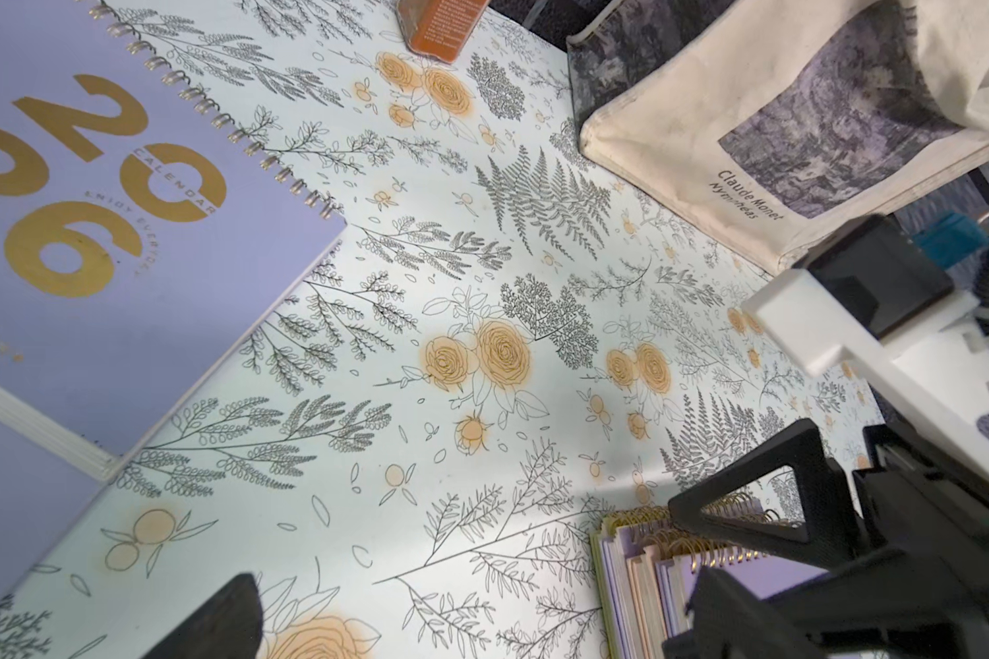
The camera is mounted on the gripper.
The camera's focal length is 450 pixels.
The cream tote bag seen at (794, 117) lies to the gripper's right.
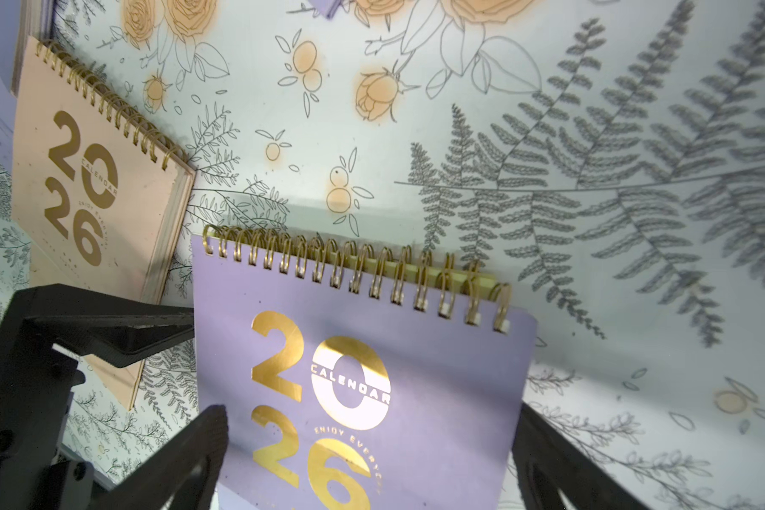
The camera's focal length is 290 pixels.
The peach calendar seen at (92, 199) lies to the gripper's left.
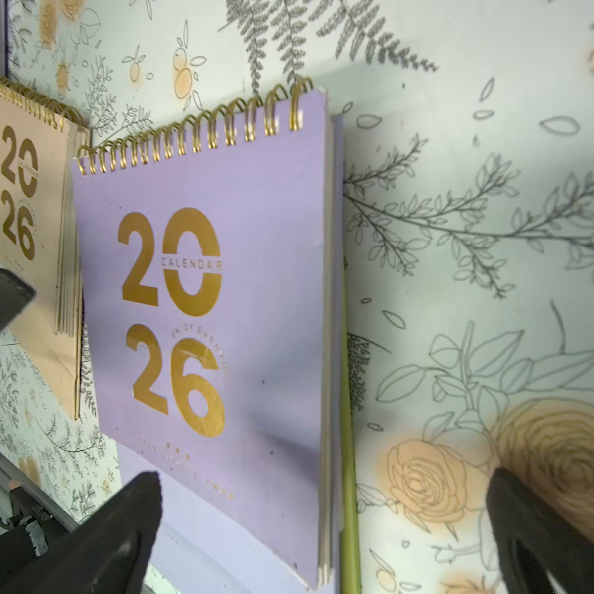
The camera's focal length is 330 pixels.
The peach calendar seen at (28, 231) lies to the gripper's left.
